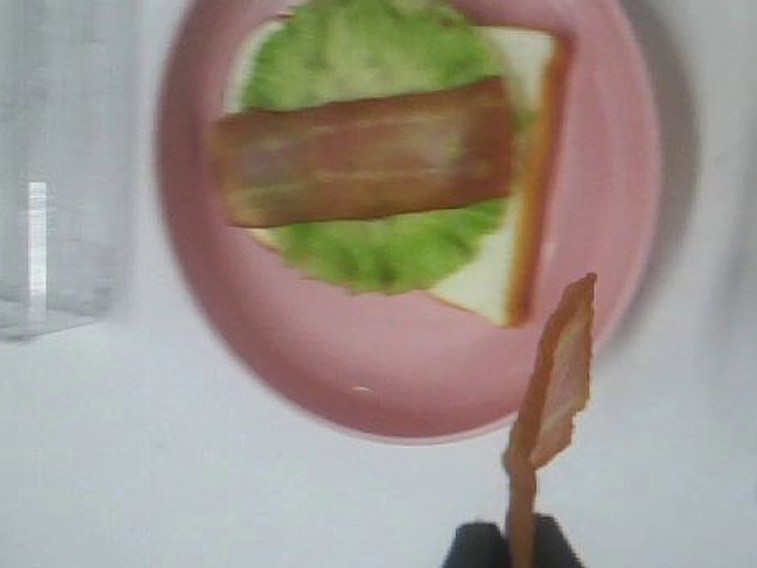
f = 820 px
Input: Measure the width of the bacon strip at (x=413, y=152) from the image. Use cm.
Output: 4.3
